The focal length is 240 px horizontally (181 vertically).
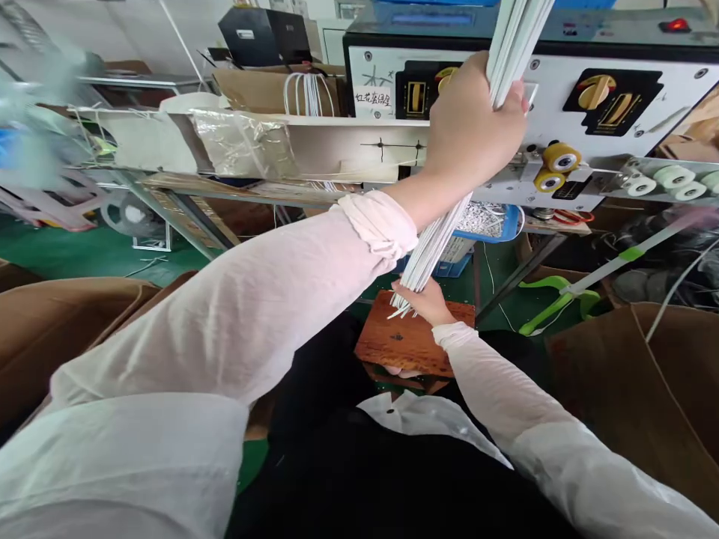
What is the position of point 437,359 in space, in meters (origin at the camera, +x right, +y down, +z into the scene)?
(0.175, 0.266, 0.508)

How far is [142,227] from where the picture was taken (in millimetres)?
1652

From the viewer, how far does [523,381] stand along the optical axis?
278mm

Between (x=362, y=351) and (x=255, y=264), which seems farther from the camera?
(x=362, y=351)

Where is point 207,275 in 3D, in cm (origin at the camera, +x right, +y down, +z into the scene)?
(-8.2, 0.4, 14.8)

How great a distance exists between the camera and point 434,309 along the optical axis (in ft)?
1.266

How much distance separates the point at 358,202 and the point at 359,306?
509 mm

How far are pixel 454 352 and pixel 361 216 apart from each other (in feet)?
1.114

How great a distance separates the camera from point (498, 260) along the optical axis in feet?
4.660

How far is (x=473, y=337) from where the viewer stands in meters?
0.347

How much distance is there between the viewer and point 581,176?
0.269 m

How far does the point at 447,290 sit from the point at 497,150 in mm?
1468

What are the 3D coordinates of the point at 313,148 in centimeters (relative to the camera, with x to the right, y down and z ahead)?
(-7.4, -27.0, 41.5)

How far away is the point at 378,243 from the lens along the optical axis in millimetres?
151

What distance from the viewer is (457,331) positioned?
1.146ft

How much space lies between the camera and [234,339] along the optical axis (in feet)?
0.462

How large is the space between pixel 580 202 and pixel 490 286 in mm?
1052

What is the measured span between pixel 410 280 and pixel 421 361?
0.898 feet

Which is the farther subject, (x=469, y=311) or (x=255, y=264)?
(x=469, y=311)

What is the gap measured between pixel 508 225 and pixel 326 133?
0.381m
